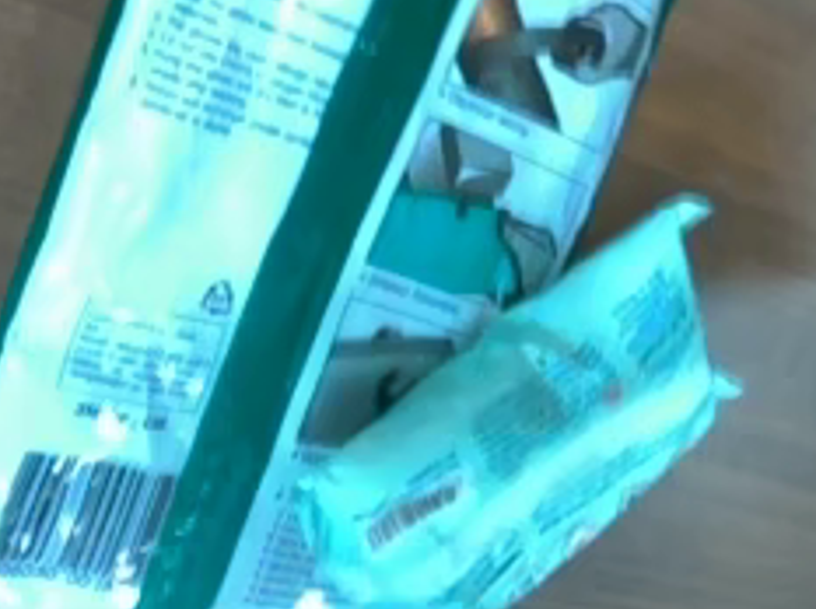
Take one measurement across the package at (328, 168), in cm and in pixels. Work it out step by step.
Physical size ≈ 12.4 cm
Opposite edges: (88, 84), (570, 254)
Size in pixels = sqrt((570 - 88)^2 + (254 - 84)^2) = 511 px
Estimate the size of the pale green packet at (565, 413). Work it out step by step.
Physical size ≈ 11.2 cm
Opposite edges: (344, 593), (695, 309)
Size in pixels = sqrt((695 - 344)^2 + (593 - 309)^2) = 452 px
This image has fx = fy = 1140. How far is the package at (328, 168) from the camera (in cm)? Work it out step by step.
Distance = focal length * physical size / size in pixels = 1140 * 12.4 / 511 = 27.7 cm
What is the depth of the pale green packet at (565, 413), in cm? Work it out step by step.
Distance = focal length * physical size / size in pixels = 1140 * 11.2 / 452 = 28.2 cm
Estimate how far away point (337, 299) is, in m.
0.272
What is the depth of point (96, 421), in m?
0.253
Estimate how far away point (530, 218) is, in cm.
28.8
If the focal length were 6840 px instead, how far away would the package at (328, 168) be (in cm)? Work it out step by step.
Distance = focal length * physical size / size in pixels = 6840 * 12.4 / 511 = 166.0 cm
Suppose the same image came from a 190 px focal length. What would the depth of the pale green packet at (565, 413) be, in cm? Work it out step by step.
Distance = focal length * physical size / size in pixels = 190 * 11.2 / 452 = 4.7 cm
